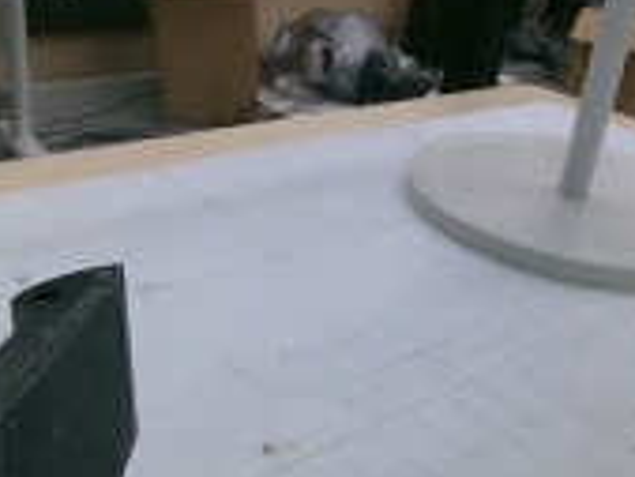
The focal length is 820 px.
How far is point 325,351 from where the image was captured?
34.4 cm

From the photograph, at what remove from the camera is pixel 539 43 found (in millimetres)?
3581

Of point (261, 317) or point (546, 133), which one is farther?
point (546, 133)

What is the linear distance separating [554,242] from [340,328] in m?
0.14

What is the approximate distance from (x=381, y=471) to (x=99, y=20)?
8.638 ft

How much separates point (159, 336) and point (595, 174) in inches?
13.07

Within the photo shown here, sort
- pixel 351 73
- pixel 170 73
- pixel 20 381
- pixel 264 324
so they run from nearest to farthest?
pixel 20 381, pixel 264 324, pixel 170 73, pixel 351 73

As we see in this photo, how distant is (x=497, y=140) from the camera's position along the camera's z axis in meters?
0.58

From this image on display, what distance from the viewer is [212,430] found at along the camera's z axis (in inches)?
11.46

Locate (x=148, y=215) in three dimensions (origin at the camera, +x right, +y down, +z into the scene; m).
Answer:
(-0.091, -0.012, 0.444)

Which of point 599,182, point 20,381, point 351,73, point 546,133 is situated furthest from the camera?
point 351,73

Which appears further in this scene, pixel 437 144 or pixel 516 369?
pixel 437 144

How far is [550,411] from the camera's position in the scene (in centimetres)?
32.0

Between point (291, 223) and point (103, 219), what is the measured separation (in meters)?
0.10

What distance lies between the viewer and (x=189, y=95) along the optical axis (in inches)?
97.15

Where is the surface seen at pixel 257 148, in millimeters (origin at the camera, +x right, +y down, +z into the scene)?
(-40, -60, 555)

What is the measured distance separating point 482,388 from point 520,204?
0.18 meters

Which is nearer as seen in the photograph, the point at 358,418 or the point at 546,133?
the point at 358,418

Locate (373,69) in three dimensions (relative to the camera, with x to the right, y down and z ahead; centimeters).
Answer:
(18.7, -55.3, 271.5)

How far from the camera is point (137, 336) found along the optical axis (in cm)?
34.1

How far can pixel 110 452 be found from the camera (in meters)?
0.09

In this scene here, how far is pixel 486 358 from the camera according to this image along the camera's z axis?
1.146 feet

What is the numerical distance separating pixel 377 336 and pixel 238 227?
0.12 meters
